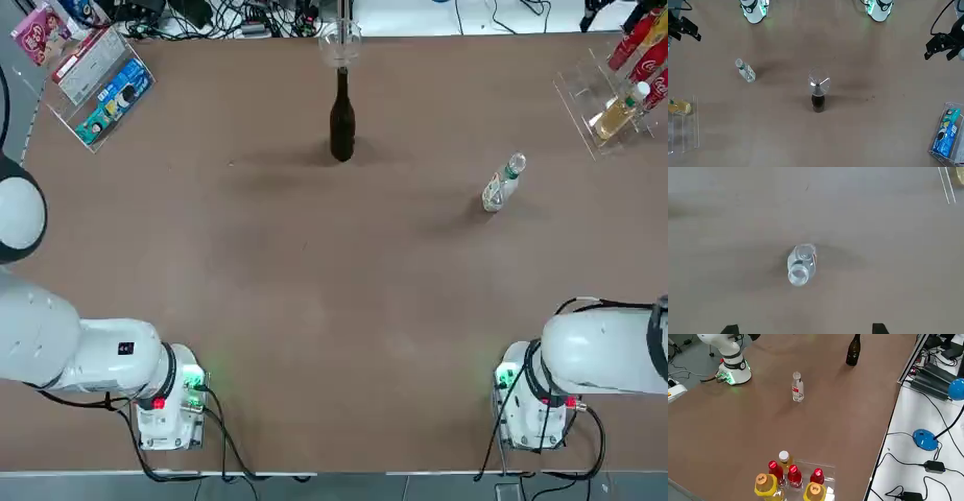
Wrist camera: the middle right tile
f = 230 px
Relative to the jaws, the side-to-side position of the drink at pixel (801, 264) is 3.2 centimeters left.
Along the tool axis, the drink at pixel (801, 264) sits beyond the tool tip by 30.5 centimeters.
